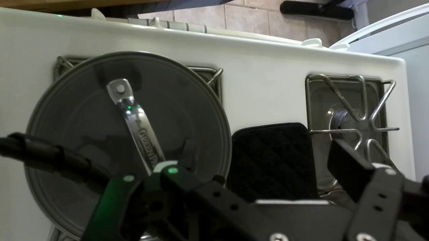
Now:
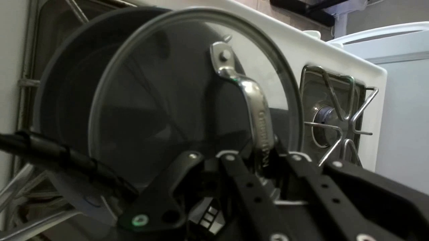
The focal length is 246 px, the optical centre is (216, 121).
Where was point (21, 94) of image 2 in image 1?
hidden
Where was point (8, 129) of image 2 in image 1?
hidden
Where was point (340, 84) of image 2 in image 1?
[353, 84]
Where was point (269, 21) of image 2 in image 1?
[261, 44]
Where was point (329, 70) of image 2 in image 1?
[335, 74]
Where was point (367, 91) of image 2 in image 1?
[385, 85]
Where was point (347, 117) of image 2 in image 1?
[364, 117]
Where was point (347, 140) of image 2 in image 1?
[369, 140]
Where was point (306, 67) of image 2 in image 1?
[308, 77]
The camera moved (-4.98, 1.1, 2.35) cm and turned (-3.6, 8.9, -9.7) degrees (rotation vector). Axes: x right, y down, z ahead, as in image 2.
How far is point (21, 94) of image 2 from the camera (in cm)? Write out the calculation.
Same point in image 1: hidden, so can't triangulate
Estimated depth: about 23.2 cm
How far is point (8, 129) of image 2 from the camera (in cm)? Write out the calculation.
Same point in image 1: hidden, so can't triangulate
Estimated depth: about 22.9 cm
